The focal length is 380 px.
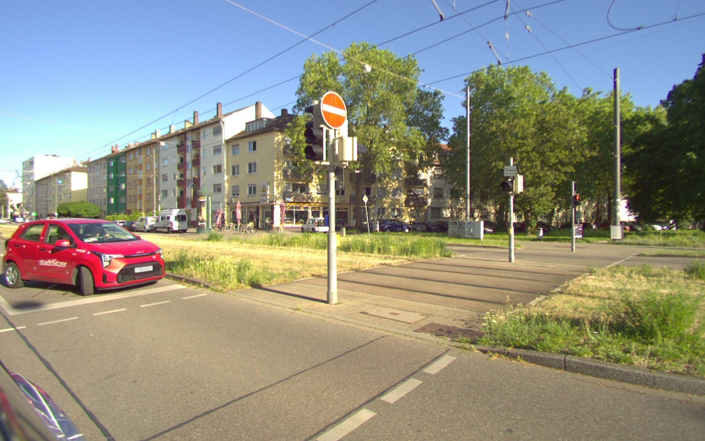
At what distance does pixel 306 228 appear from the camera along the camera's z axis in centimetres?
4458

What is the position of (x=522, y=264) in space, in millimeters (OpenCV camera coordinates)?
(5299, 1333, 11898)

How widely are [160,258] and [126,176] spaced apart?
274ft

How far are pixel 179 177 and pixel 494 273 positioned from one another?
6401 centimetres

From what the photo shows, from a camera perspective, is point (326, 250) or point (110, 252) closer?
point (110, 252)

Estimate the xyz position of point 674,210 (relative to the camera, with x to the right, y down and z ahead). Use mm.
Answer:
(31119, -943, 37285)

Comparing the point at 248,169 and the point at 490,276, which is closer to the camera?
the point at 490,276

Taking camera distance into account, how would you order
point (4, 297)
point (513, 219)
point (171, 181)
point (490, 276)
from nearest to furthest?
1. point (4, 297)
2. point (490, 276)
3. point (171, 181)
4. point (513, 219)

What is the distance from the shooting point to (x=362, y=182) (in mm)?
46326

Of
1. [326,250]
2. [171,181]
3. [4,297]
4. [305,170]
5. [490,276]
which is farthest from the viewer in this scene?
[171,181]

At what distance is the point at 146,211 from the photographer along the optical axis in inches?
2824

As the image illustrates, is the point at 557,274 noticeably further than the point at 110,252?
Yes

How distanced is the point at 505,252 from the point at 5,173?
52082mm

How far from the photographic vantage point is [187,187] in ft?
203

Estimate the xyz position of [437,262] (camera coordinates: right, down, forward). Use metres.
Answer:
(2.80, 1.35, 12.57)

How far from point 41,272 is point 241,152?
45839 mm

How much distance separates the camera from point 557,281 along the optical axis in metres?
8.40

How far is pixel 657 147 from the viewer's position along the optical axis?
3771 cm

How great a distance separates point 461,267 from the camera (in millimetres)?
11089

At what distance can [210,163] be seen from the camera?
56.2m

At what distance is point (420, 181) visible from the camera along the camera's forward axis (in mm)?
51233

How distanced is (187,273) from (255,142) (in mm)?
43177

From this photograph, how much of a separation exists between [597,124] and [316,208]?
3660 centimetres
